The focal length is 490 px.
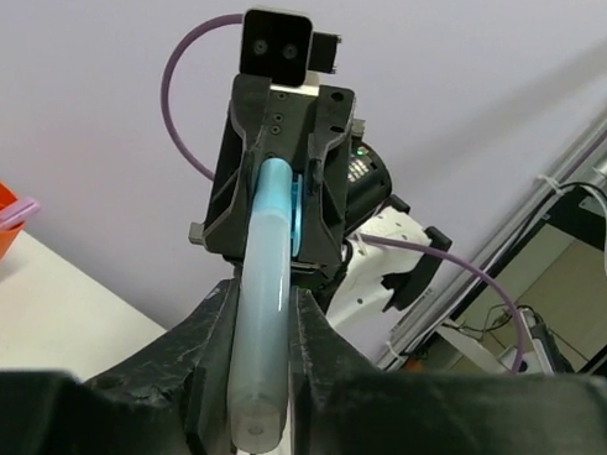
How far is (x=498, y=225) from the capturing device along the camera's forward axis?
77.8 cm

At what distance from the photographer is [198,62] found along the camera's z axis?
711 mm

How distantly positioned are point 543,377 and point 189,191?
0.75 m

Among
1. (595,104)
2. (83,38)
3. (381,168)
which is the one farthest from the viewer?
(595,104)

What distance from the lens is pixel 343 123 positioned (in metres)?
0.26

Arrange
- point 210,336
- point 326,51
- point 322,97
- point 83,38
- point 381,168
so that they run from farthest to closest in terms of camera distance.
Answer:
point 83,38 > point 381,168 > point 326,51 > point 322,97 > point 210,336

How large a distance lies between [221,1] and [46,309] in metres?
0.48

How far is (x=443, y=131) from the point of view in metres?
0.74

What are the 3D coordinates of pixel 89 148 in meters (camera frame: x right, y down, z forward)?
(-0.326, -0.120, 0.729)

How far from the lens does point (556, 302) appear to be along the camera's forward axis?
159.84 inches

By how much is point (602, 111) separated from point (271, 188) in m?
0.75

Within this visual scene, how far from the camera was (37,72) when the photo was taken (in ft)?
2.30

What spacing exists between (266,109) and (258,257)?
13.1 centimetres

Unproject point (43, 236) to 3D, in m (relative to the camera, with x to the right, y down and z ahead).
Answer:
(-0.414, 0.015, 0.753)

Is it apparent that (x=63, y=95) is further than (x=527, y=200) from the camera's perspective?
No

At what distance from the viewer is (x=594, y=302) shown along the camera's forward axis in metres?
3.85

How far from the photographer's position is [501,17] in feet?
2.32

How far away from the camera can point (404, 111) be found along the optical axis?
733mm

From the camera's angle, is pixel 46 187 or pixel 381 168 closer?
pixel 381 168

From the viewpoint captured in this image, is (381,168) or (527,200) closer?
(381,168)

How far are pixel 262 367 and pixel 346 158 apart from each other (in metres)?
0.17

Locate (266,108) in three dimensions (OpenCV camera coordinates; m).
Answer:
(-0.020, -0.063, 0.257)

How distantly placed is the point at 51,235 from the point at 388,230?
547mm
